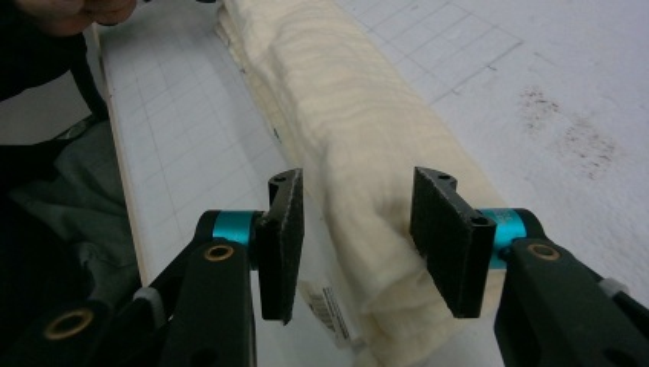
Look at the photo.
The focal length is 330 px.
By how much does the camera's distance to the point at x=35, y=204 exceed its distance to the point at x=446, y=45 in mm? -> ~164 mm.
is the point at x=331, y=312 nearer to camera compared to the point at x=42, y=51
Answer yes or no. -> Yes.
Of the point at x=152, y=256 and the point at x=648, y=185, which one is farther from the camera? -> The point at x=152, y=256.
For this image, determine the depth of the point at x=126, y=245. I need it in mm. -> ~338 mm.
